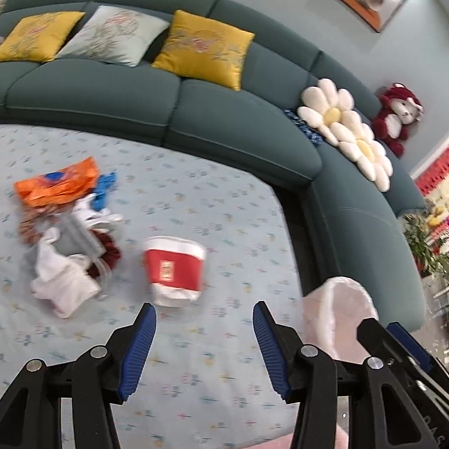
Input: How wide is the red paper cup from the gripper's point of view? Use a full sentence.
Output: The span of the red paper cup from edge to edge is 7.6 centimeters.
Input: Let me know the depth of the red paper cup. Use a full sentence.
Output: The camera sees the red paper cup at a depth of 30.6 centimeters.
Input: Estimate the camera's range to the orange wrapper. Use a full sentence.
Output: The camera sees the orange wrapper at a depth of 32.2 centimeters.
